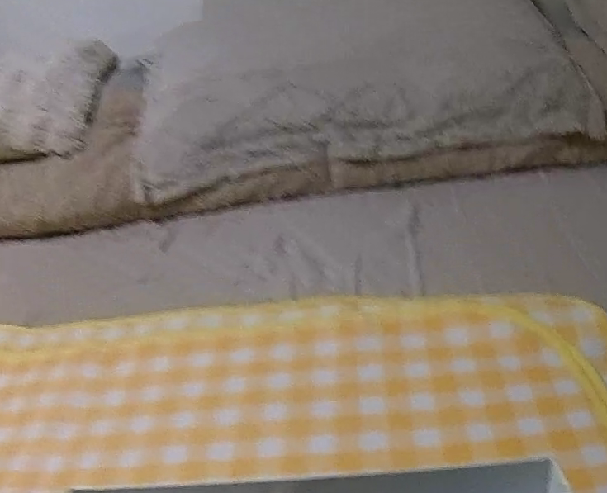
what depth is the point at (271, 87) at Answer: Roughly 36.1 in from the viewpoint.
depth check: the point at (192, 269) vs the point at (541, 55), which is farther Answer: I think the point at (541, 55).
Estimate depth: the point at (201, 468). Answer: I'd estimate 17.2 in.
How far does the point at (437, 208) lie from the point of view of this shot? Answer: Depth: 31.0 in.
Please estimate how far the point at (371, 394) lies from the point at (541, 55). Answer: Straight line: 25.9 in.
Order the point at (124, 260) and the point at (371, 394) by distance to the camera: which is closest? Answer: The point at (371, 394) sits closer.
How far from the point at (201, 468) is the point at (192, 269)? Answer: About 13.1 in, straight-line.
